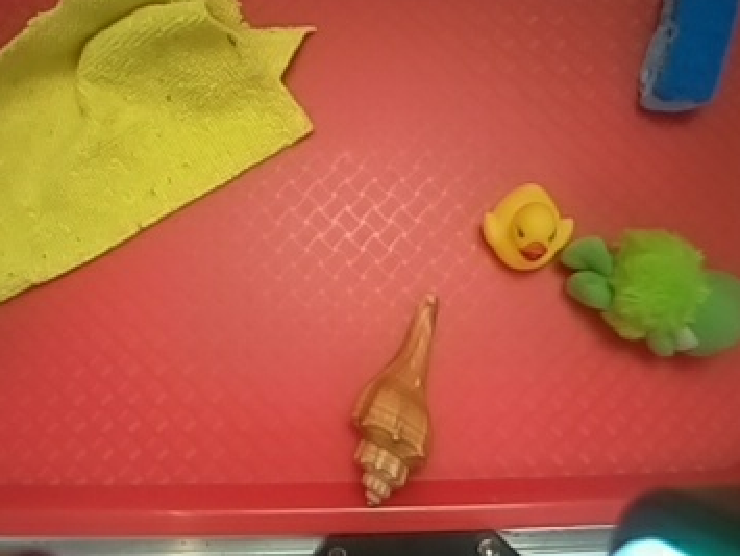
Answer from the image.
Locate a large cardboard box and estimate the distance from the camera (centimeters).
not visible

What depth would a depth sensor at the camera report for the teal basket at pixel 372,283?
not visible

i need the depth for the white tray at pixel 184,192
not visible

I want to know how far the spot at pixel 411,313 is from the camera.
28.3 cm

